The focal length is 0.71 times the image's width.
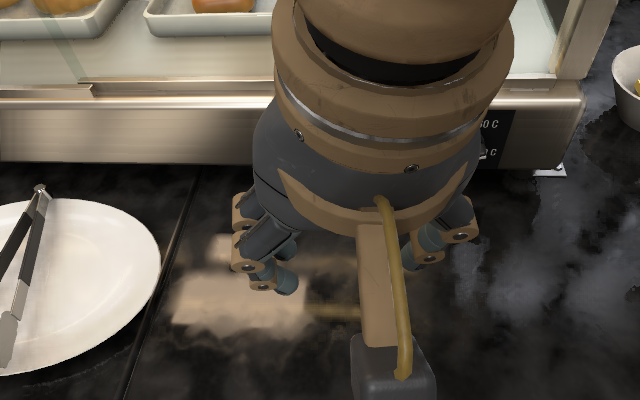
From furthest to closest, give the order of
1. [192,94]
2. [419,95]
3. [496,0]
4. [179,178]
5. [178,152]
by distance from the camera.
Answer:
[179,178]
[178,152]
[192,94]
[419,95]
[496,0]

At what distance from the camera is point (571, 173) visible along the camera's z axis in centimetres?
53.7

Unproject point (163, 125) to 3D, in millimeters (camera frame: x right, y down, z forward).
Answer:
(-171, -82, 503)

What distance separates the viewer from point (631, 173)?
0.530m

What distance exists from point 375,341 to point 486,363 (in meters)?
0.335

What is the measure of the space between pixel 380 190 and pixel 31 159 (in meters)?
0.579

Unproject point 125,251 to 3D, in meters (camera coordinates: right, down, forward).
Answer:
(-0.212, 0.056, 0.501)

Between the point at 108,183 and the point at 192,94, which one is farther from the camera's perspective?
the point at 108,183

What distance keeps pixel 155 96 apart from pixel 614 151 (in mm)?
535

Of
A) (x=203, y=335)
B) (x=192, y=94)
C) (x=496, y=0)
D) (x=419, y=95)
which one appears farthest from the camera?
(x=192, y=94)

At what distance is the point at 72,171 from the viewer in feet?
1.984

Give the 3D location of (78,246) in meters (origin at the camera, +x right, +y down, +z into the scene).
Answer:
(-0.270, 0.052, 0.514)

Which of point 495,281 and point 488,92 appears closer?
point 488,92

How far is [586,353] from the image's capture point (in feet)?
1.331

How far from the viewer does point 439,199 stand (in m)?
0.138

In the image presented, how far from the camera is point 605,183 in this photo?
523 mm

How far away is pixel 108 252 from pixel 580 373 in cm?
47.8

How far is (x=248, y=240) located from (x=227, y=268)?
12.34 inches

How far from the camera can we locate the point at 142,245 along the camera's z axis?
0.500m

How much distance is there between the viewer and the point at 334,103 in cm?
10.0

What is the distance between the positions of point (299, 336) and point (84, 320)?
21.4 cm

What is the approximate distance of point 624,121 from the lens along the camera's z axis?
581mm

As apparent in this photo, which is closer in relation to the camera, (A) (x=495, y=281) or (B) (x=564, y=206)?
(A) (x=495, y=281)
